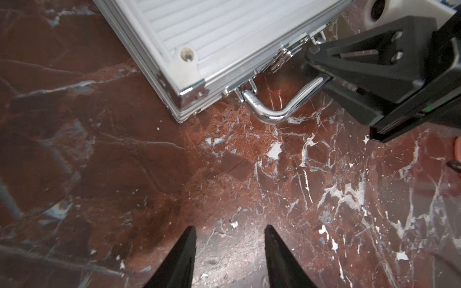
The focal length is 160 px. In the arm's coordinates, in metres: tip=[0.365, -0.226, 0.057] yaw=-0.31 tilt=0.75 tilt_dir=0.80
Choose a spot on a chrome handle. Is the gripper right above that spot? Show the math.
Chrome handle: at (268, 116)
Where the gripper would land: (209, 217)
Error right in the picture ~ 0.035 m
Error up in the picture ~ 0.075 m
Picture right, in the arm's axes = (cos(yaw), sin(yaw)) = (cos(-0.31), sin(-0.31)) = (0.952, -0.305)
Picture up, in the arm's axes = (-sin(yaw), cos(yaw)) = (0.305, 0.952)
Move = error right * picture right + error up * picture up = 0.035 * (0.952, -0.305) + 0.075 * (0.305, 0.952) = (0.056, 0.061) m
New position = tip + move = (0.365, -0.226) + (0.056, 0.061) = (0.421, -0.165) m
Distance to move = sqrt(0.056**2 + 0.061**2) = 0.083 m
Lined up (within 0.02 m)? 0.083 >= 0.02, so no
